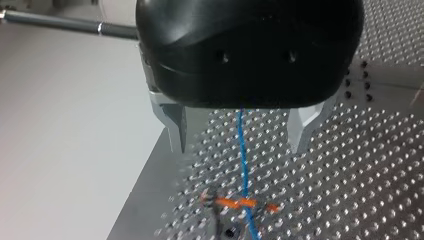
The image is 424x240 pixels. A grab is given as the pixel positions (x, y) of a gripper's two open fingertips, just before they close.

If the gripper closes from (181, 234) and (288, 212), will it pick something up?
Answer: Yes

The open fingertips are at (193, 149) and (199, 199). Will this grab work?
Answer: No

